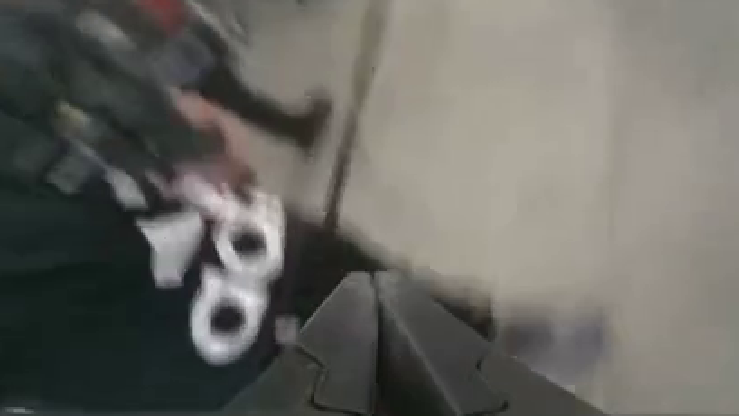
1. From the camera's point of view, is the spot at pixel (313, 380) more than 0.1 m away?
No.
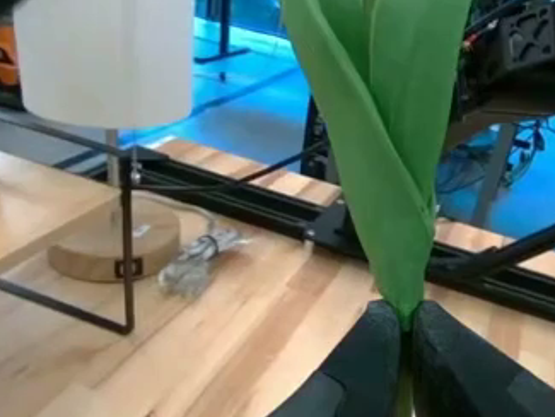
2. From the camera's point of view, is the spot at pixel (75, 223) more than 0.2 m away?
Yes.
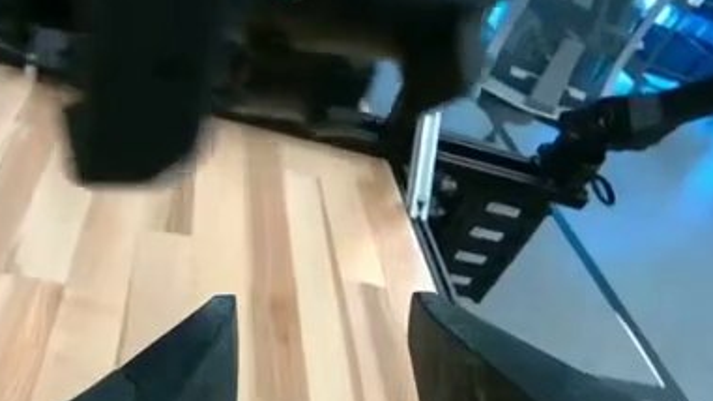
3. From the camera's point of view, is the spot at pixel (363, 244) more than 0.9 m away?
No.
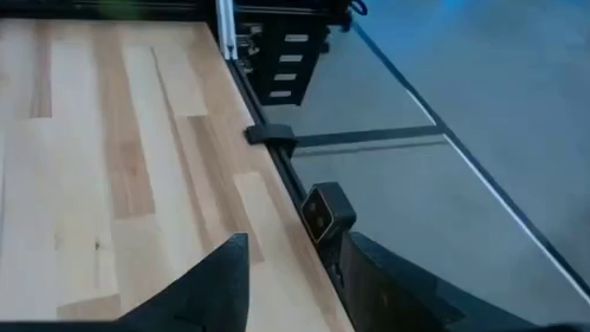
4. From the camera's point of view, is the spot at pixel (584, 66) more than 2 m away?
Yes.
